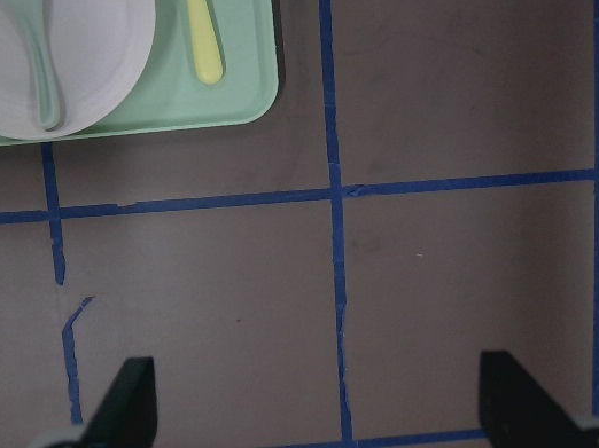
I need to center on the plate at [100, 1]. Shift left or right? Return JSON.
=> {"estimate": "left"}
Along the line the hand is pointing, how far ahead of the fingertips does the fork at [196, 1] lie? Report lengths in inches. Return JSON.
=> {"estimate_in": 11.6}
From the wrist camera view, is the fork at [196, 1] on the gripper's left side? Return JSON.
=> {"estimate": true}
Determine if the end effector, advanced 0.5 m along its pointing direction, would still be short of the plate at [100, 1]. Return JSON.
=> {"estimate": false}
